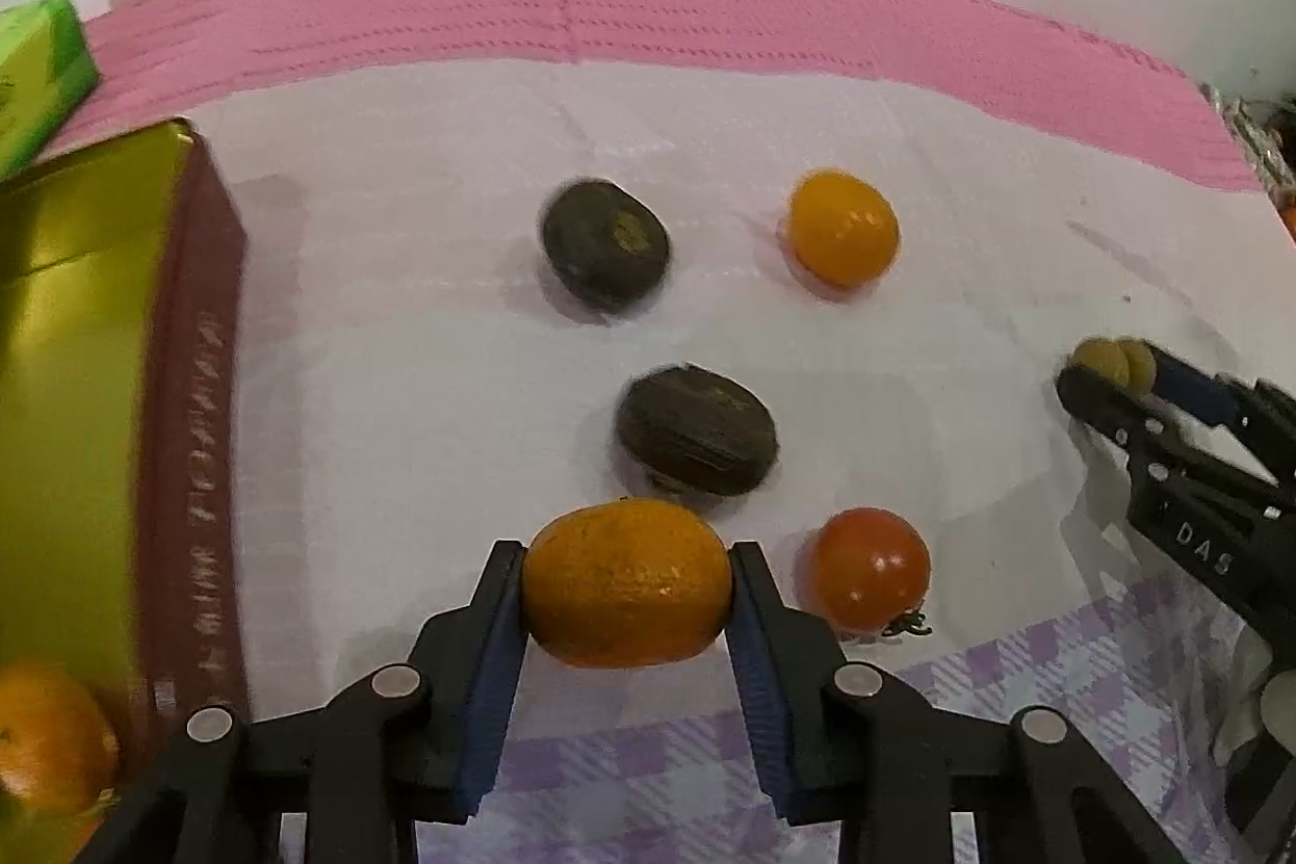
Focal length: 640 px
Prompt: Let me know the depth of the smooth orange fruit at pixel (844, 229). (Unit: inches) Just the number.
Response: 7.3

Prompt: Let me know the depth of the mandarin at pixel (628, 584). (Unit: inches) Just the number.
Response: 3.9

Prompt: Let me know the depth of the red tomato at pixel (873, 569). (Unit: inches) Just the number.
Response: 5.4

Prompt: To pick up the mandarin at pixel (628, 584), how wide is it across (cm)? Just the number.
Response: 3.6

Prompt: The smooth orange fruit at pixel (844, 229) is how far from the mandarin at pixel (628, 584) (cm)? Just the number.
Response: 13.5

